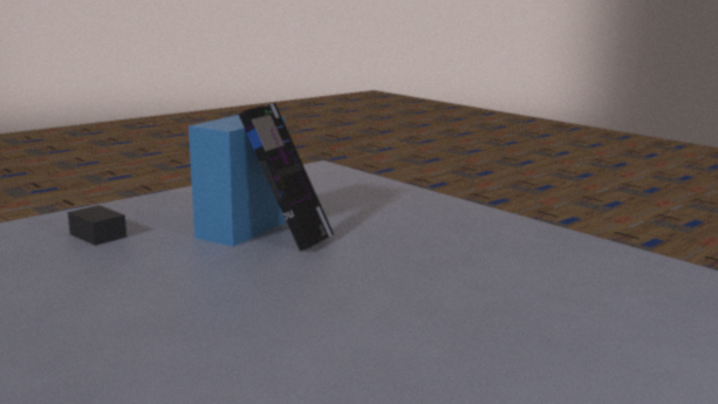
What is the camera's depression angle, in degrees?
17
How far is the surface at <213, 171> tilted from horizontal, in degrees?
90
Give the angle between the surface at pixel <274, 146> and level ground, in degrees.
61
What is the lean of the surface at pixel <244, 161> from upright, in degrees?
0
